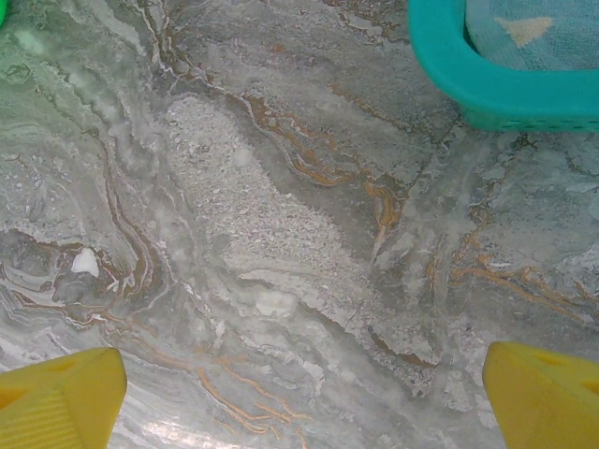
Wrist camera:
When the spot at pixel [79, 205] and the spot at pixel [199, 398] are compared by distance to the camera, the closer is the spot at pixel [199, 398].
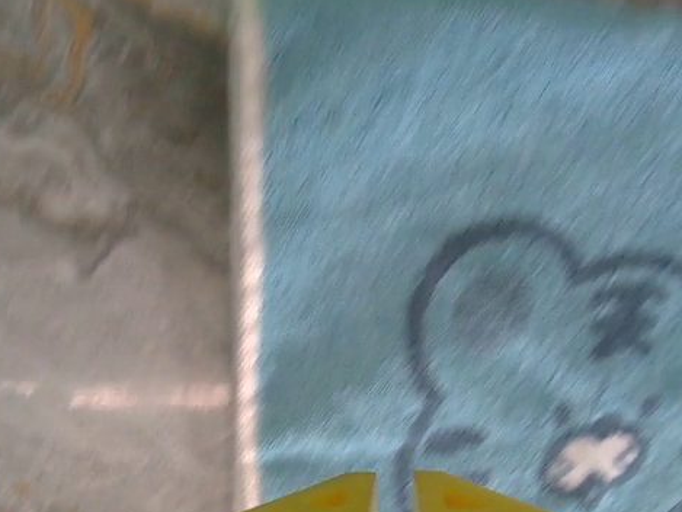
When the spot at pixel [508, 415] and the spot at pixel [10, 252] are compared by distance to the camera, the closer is the spot at pixel [10, 252].
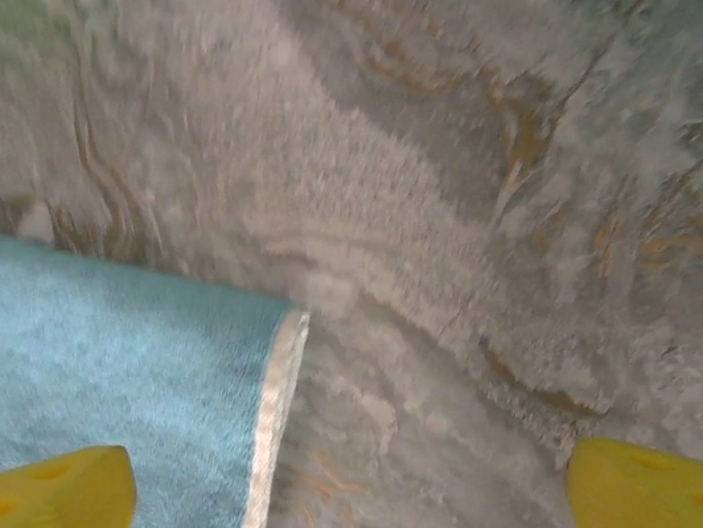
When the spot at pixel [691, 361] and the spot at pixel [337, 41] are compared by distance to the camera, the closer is the spot at pixel [691, 361].
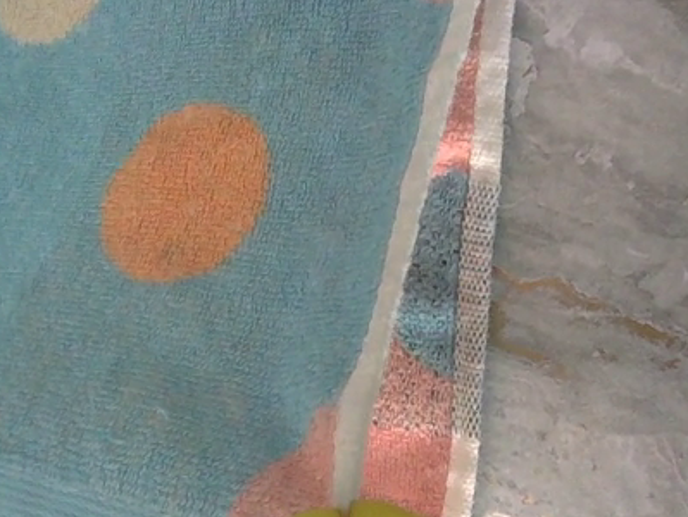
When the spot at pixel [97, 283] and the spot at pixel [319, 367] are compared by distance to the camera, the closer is the spot at pixel [319, 367].
